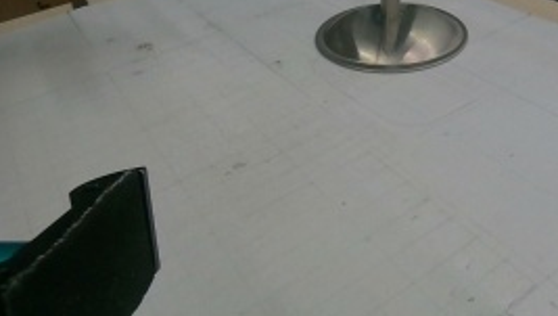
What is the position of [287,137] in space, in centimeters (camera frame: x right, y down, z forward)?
(0.7, -1.5, 33.9)

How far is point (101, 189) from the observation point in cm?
8.4

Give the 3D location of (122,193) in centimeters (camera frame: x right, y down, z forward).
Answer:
(-2.8, 0.7, 8.6)

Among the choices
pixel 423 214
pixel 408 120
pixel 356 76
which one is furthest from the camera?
pixel 356 76

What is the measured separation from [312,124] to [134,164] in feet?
0.438

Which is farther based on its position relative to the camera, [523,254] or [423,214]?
[423,214]

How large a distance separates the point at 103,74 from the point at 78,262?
42.3cm

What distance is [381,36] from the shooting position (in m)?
0.425

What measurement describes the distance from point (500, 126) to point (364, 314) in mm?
178

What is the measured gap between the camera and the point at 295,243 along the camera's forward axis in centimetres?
26.1

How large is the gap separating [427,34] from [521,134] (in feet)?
0.507

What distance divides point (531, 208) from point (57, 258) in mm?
258

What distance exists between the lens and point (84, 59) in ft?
1.605

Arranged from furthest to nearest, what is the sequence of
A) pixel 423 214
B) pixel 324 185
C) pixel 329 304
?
1. pixel 324 185
2. pixel 423 214
3. pixel 329 304

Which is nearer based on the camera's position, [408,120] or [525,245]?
[525,245]

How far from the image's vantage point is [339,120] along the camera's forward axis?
0.345 m

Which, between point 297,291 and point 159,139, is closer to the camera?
point 297,291

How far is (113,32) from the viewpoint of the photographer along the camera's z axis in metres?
0.533

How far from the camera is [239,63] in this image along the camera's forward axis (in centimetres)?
43.7

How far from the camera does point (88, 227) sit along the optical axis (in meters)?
0.075

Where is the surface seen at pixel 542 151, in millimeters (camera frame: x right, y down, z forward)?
(175, -4, 286)

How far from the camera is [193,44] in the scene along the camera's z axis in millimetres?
482

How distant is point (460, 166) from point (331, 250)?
0.347 ft
